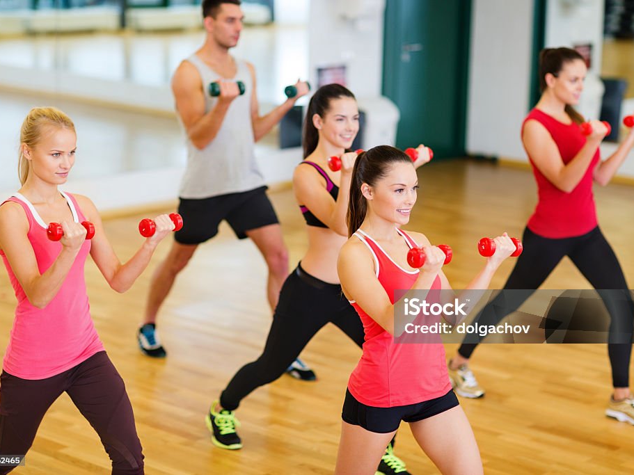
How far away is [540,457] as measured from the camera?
7258 mm

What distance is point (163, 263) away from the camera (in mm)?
9272

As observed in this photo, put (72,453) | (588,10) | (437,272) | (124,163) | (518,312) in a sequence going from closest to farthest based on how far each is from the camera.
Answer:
(437,272) < (72,453) < (518,312) < (124,163) < (588,10)

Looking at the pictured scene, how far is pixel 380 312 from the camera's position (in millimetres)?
5008

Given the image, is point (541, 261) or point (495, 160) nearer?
point (541, 261)

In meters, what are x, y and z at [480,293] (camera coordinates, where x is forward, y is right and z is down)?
(5.21, 0.43, 0.15)

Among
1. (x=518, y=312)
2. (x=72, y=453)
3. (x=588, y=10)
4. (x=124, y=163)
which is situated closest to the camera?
(x=72, y=453)

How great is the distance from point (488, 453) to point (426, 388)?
2226 mm

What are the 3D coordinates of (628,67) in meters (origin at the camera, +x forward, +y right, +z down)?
(17.60, 2.77, -1.51)

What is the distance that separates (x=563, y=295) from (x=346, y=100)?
387 centimetres

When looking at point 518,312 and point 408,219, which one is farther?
point 518,312

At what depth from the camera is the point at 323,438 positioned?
24.8 feet

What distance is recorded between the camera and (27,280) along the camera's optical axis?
5.23 m

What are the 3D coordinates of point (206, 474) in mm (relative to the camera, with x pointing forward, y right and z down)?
(6922, -387, 830)

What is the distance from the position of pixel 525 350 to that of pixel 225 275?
9.22ft

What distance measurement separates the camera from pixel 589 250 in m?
7.81

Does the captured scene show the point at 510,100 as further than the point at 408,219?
Yes

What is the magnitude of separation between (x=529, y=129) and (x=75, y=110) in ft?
23.1

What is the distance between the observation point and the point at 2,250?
5382 mm

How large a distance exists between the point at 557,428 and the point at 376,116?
29.1 ft

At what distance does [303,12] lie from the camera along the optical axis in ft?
53.2

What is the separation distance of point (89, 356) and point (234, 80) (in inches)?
137

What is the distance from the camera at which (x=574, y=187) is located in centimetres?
766
